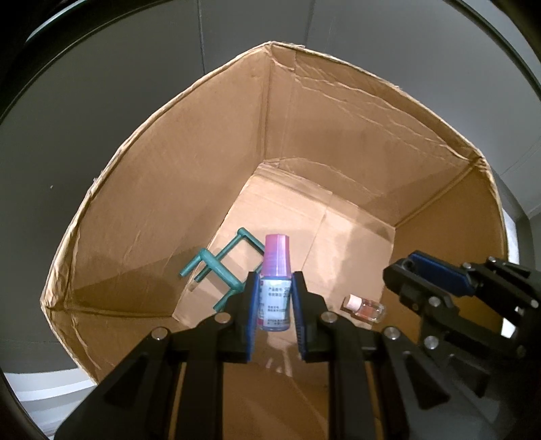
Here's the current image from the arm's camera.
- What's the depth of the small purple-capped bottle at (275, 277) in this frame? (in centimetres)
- I'd estimate 11 centimetres.
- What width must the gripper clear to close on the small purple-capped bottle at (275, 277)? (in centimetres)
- I'd say 2 centimetres.
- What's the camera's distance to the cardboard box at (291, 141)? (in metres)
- Approximately 0.28 metres.
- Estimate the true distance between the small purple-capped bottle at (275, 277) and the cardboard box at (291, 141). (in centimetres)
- Roughly 22 centimetres in a straight line.
